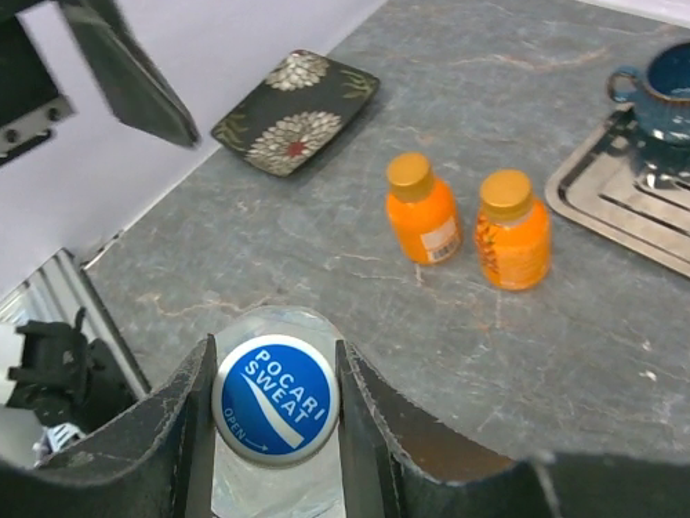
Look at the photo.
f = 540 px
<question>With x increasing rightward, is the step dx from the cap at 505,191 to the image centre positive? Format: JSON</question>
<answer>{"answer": "no"}</answer>
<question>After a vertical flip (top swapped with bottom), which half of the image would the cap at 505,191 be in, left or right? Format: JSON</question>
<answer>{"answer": "right"}</answer>
